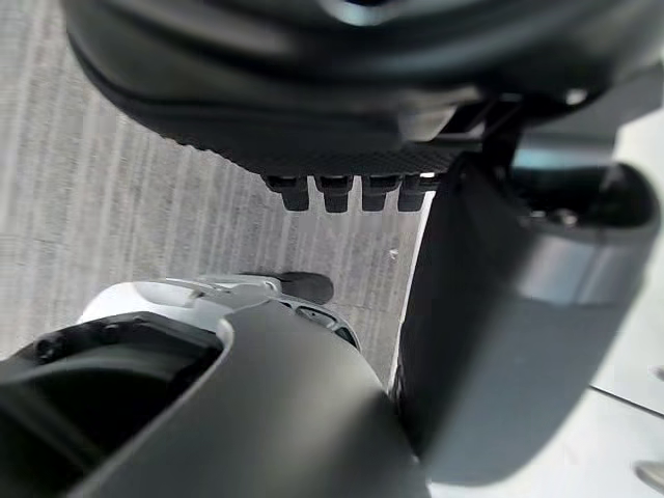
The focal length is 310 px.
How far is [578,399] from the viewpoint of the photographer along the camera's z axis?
2.00 inches

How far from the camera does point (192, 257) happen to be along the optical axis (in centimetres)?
57.8

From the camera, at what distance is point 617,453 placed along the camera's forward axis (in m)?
0.223

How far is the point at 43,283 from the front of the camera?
0.533 meters

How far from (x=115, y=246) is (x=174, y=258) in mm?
100

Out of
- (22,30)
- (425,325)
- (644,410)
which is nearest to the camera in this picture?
(425,325)

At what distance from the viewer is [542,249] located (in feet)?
0.129

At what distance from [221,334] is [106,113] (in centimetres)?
66.8

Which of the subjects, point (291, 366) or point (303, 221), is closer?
point (291, 366)

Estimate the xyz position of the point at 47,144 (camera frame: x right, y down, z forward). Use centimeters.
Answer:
(-51.8, -20.7, 52.2)

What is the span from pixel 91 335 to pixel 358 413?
2.33 inches

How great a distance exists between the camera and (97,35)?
45 millimetres

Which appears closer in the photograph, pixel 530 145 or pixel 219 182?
pixel 530 145

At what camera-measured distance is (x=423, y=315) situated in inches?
2.42

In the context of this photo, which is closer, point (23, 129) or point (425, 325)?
point (425, 325)

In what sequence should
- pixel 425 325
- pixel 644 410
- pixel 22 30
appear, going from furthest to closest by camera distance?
pixel 22 30 > pixel 644 410 > pixel 425 325

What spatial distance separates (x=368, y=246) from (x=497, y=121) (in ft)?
1.941

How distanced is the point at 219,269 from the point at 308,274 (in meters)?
0.170

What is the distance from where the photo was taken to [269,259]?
60.5 cm

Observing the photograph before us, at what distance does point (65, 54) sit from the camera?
52.1 cm

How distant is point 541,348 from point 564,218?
0.020 meters

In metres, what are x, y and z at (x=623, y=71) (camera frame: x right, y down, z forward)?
(0.038, -0.027, 0.042)

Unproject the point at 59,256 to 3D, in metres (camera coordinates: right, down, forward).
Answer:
(-0.505, -0.014, 0.536)
